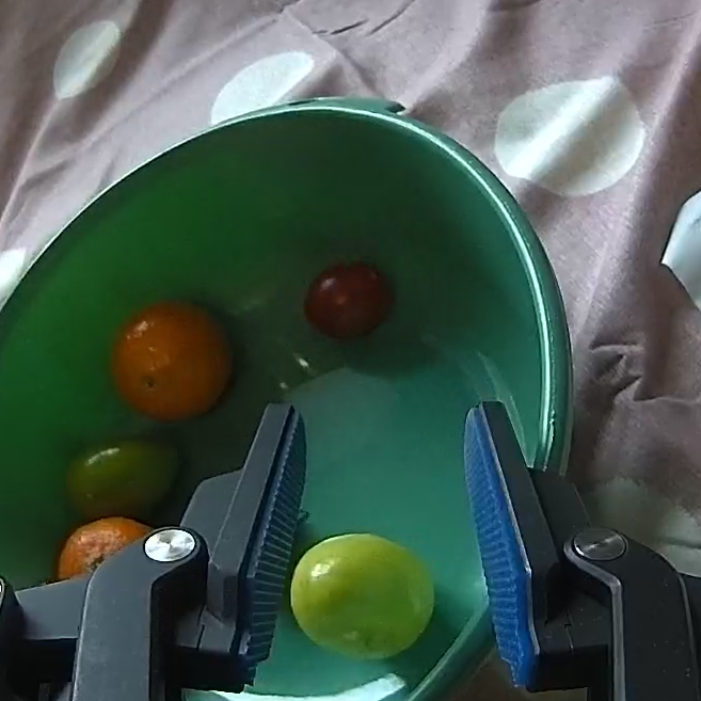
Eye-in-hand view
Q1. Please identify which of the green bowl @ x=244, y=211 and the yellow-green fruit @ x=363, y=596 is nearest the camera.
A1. I'd say the yellow-green fruit.

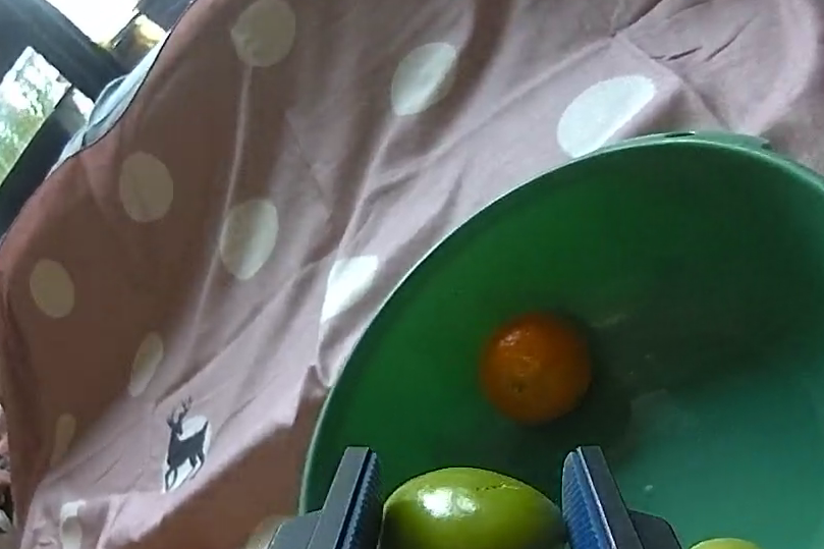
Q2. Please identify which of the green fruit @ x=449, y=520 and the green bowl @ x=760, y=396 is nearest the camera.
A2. I'd say the green fruit.

